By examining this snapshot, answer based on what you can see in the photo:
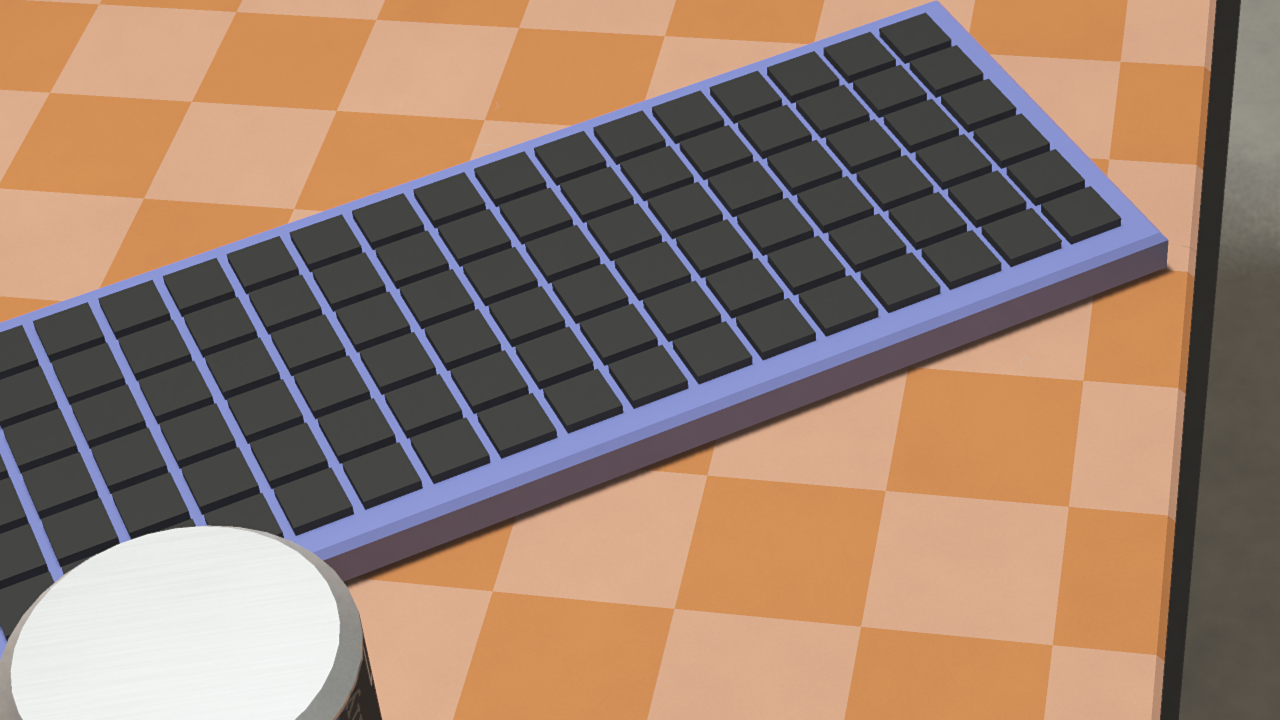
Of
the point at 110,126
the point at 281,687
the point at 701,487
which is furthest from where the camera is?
the point at 110,126

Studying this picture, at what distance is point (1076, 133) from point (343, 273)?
222 mm

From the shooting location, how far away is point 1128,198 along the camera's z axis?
2.579ft

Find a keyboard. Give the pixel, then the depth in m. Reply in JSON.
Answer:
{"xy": [556, 310], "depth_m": 0.763}

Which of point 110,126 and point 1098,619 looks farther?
point 110,126

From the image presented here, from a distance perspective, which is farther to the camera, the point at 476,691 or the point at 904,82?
the point at 904,82

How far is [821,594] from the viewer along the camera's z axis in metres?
0.703

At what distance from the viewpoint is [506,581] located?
0.714 metres

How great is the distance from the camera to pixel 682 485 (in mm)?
734

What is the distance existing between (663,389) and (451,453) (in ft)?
0.192

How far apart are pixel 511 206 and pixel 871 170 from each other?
0.338ft

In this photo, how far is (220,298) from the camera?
77.9cm

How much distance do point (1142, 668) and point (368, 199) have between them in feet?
0.880

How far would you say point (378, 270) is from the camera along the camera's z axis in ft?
2.576

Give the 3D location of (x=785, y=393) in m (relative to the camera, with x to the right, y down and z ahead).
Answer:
(0.039, 0.009, 0.744)

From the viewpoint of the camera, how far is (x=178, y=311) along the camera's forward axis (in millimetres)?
779

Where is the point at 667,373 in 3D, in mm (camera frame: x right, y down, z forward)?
(7, 4, 741)

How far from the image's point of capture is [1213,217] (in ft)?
4.008
